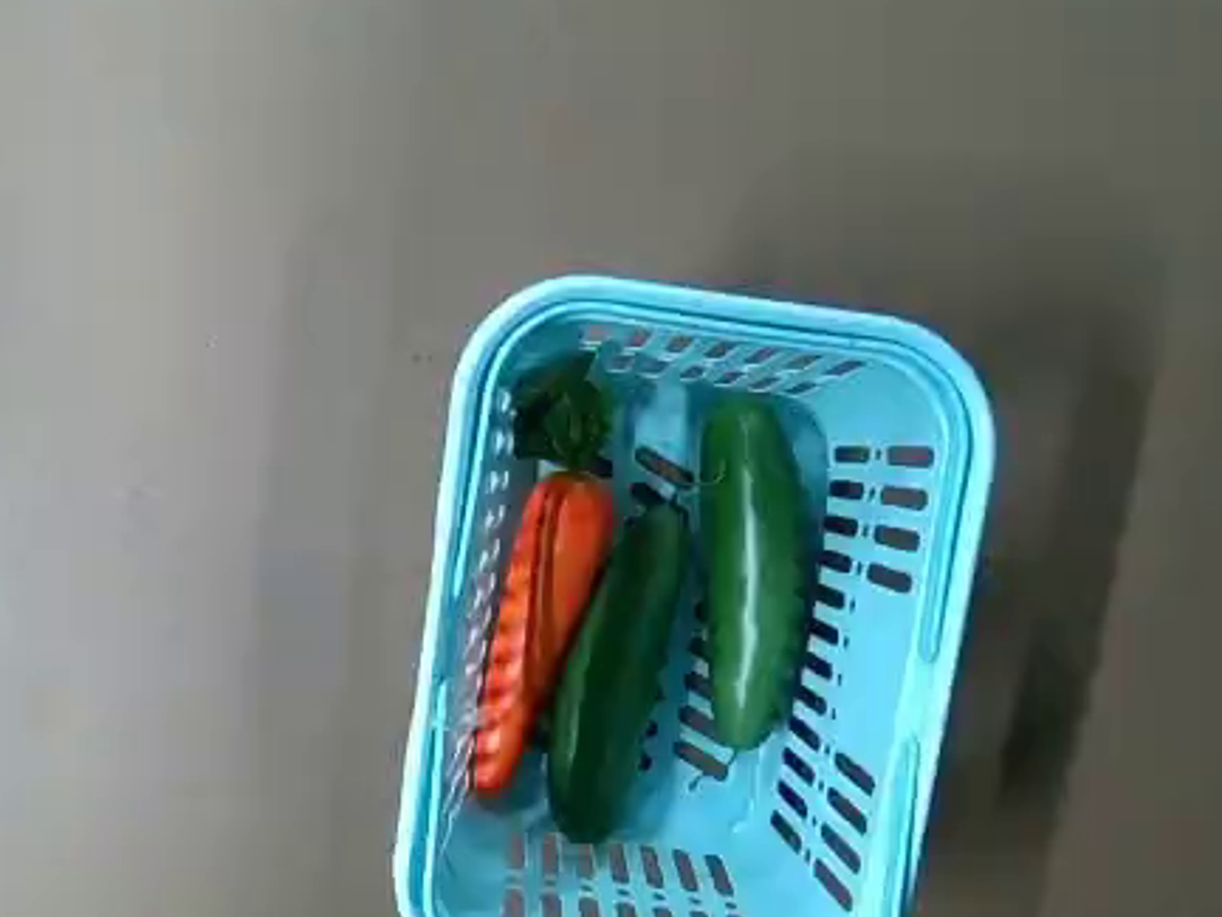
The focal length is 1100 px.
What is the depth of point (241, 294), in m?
0.533
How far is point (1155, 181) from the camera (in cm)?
53.1
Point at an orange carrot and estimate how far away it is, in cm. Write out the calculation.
Position in the image: (540, 622)
Edges: (478, 793), (585, 472)
Apparent span = sqrt((585 - 478)^2 + (793 - 472)^2) = 338 px
Physical span ≈ 16.9 cm
Depth = focal length * physical span / apparent span = 1100 * 16.9 / 338 = 55.0 cm
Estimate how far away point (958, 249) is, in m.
0.534
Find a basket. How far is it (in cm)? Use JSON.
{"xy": [706, 639], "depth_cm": 54.4}
